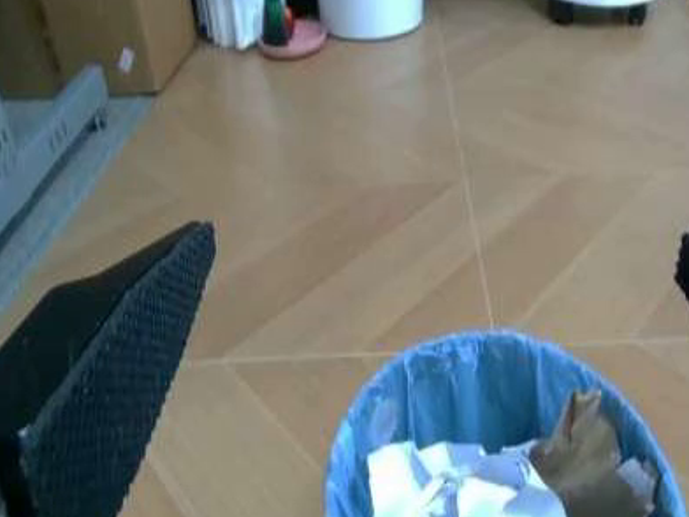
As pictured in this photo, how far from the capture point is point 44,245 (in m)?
1.161

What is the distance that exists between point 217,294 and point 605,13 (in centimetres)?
148.7

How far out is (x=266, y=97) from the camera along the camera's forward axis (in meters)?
1.537

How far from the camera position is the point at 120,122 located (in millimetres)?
1510

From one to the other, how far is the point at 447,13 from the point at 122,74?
1.032 meters

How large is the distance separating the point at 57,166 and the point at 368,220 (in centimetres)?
76.5

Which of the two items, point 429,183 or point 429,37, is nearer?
point 429,183

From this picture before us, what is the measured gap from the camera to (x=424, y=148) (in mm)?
1274

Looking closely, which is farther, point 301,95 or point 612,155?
point 301,95

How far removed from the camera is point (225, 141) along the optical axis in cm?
138.2

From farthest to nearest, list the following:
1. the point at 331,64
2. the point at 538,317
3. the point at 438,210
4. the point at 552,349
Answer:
the point at 331,64 > the point at 438,210 > the point at 538,317 > the point at 552,349

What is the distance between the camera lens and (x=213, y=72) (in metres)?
1.689

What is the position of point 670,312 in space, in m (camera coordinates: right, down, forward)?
(0.506, 0.063, 0.840)

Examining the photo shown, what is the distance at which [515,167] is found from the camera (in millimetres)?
1179

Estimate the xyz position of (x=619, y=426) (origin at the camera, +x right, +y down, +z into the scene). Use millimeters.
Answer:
(200, 91, 399)

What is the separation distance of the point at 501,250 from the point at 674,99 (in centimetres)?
70.0

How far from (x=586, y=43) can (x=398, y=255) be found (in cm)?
99.9

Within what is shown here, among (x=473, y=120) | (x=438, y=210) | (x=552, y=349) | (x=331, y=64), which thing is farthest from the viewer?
(x=331, y=64)

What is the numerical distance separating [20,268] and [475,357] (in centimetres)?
95.9

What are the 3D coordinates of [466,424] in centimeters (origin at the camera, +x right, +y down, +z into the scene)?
(10.6, 10.7, 48.7)

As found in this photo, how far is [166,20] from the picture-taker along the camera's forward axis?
1660mm

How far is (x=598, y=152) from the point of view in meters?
1.186

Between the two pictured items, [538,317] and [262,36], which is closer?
[538,317]
